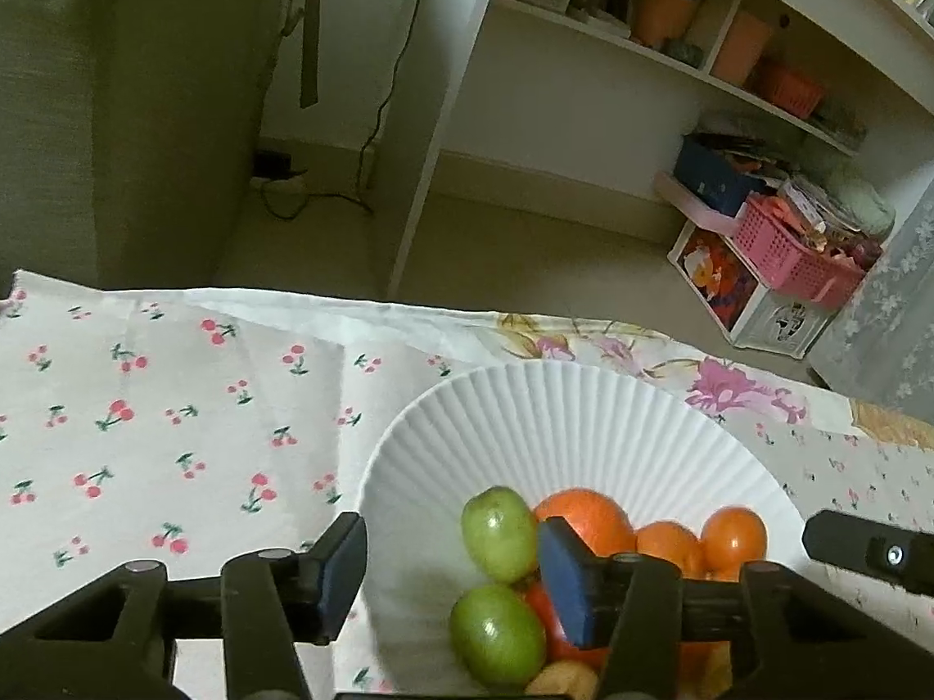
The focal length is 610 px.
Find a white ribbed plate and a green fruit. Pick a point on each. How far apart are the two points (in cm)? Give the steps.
White ribbed plate: at (536, 429), depth: about 26.7 cm
Green fruit: at (500, 529), depth: about 21.1 cm
Difference across the image: about 3.8 cm
Depth difference = 26.7 - 21.1 = 5.6 cm
Total distance = sqrt(difference across the image^2 + depth difference^2) = sqrt(3.8^2 + 5.6^2) = 6.8 cm
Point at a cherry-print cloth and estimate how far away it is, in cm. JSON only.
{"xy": [186, 429], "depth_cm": 24.9}
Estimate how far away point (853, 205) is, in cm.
101.7
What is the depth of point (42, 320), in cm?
24.7
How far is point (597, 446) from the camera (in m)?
0.277
